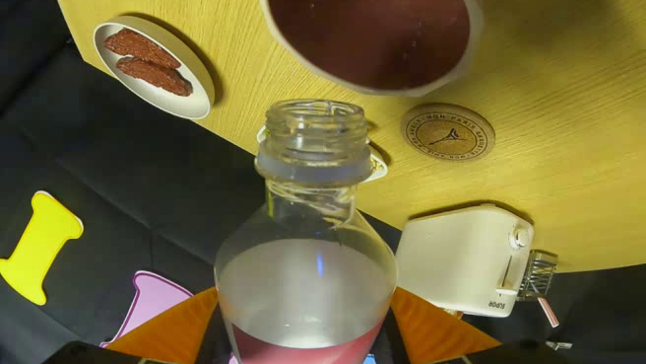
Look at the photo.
<question>depth from camera for the white faceted cup at pixel (373, 1)</question>
<answer>Approximately 14.9cm.</answer>
<question>depth from camera for the round cork coaster at pixel (448, 132)</question>
<answer>Approximately 28.9cm.</answer>
<question>depth from camera for the point at (150, 91)</question>
<answer>Approximately 42.6cm.</answer>
<question>depth from camera for the point at (238, 215)</question>
<answer>Approximately 63.4cm.</answer>
<question>depth from camera for the white boxy appliance at pixel (472, 260)</question>
<answer>Approximately 34.3cm.</answer>
<question>depth from camera for the point at (348, 13)</question>
<answer>Approximately 14.1cm.</answer>
<question>Camera distance of the point at (184, 161)?</question>
<answer>About 62.9cm from the camera.</answer>
